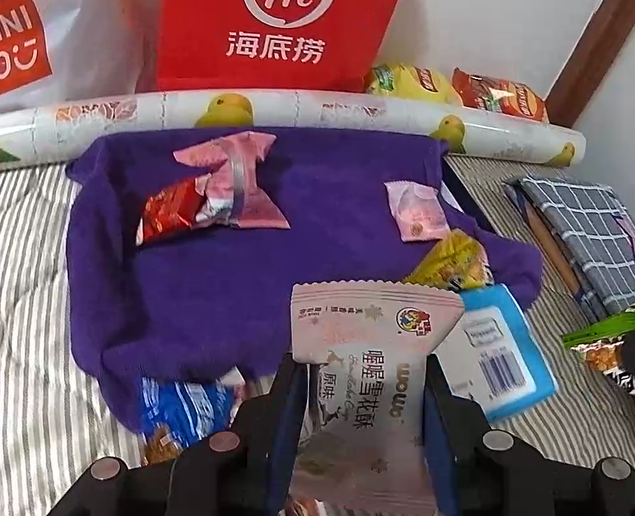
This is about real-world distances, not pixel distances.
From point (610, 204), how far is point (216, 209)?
52.5cm

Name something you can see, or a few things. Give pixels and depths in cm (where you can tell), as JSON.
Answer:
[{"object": "small pink packet", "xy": [415, 212], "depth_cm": 34.8}, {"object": "rolled mat", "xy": [249, 117], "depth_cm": 34.0}, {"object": "pale pink snack packet", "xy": [366, 372], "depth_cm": 10.1}, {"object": "purple cloth", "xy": [236, 261], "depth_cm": 29.2}, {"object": "white Miniso bag", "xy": [1, 6]}]

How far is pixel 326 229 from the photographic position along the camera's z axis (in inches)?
13.22

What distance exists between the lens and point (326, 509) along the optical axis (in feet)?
0.66

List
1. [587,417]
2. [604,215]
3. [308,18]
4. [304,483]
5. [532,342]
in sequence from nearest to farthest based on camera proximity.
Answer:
[304,483], [532,342], [587,417], [308,18], [604,215]

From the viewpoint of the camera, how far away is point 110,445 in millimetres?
195

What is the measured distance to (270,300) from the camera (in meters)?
0.28

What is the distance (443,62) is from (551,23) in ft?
0.76

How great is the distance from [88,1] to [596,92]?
80.4cm

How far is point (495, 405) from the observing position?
0.668ft

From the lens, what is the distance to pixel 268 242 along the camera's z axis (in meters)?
0.31

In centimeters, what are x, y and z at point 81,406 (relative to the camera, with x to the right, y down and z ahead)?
(-14.8, 8.9, 20.4)

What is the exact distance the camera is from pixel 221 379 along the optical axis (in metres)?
0.22

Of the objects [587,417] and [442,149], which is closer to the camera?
[587,417]

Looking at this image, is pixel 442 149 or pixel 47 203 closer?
pixel 47 203

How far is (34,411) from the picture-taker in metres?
0.19

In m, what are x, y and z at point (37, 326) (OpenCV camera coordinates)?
(-0.196, 0.046, 0.225)

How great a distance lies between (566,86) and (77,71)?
30.59 inches
